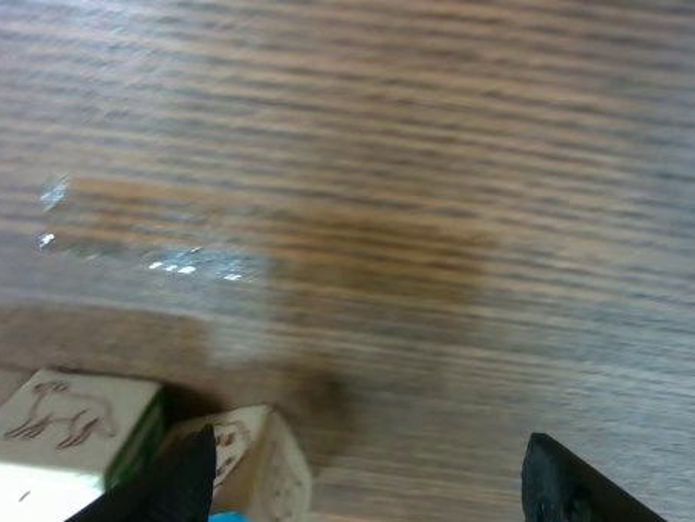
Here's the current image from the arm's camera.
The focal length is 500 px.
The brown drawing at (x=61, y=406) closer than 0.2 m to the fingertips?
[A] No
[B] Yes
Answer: [B] Yes
